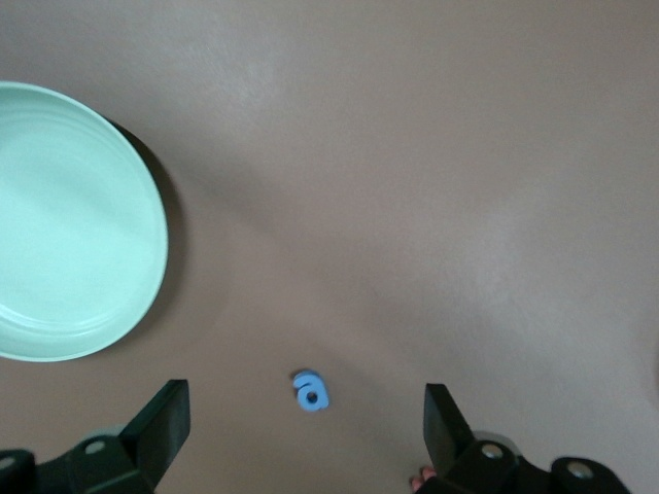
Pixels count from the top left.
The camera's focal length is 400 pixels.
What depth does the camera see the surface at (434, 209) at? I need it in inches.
approx. 12.3 in
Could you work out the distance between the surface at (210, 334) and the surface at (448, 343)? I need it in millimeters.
approx. 197 mm
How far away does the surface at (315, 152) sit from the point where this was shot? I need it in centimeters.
approx. 30.2 cm
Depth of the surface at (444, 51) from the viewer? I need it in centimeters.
approx. 29.2 cm
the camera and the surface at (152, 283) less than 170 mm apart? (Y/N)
N
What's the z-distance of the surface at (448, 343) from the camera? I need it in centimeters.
approx. 33.4 cm
